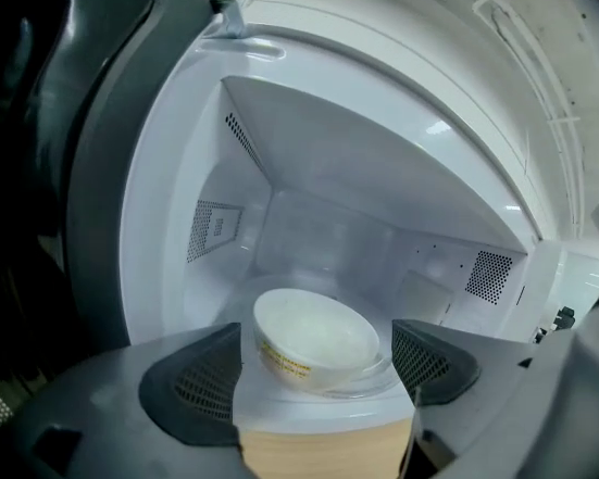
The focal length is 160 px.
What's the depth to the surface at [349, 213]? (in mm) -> 308
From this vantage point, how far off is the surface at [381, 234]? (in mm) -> 315
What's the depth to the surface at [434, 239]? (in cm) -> 21.4
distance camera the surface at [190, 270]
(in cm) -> 13.7
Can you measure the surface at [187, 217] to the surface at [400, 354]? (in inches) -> 4.7
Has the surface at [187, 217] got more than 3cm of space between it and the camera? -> yes
